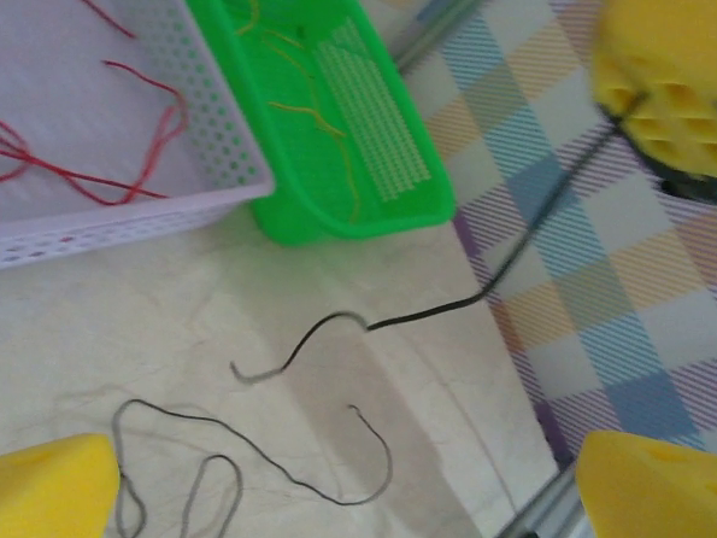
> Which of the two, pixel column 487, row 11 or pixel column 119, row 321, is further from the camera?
pixel column 487, row 11
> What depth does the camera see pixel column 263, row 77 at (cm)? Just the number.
56.9
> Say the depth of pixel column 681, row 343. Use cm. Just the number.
64.0
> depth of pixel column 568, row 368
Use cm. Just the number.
73.5
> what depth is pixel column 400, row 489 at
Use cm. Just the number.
45.6
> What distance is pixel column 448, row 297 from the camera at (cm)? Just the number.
66.0
